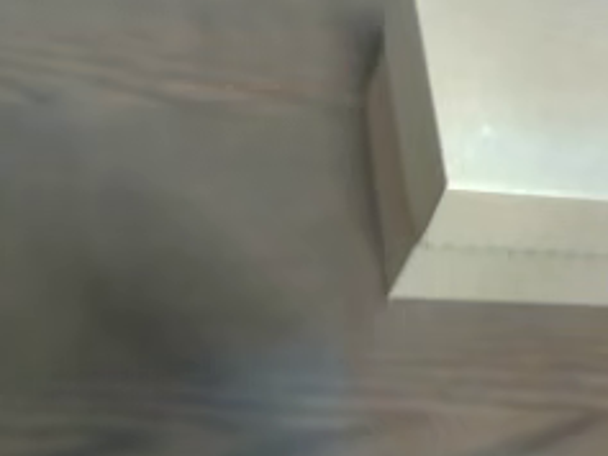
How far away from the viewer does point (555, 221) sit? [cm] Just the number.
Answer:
35.2
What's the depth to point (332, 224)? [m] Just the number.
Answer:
0.436
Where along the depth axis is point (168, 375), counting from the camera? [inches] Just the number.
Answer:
14.9
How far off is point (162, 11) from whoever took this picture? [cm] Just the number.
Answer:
49.5
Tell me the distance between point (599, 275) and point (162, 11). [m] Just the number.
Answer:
0.290
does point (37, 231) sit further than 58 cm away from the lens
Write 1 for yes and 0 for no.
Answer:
0
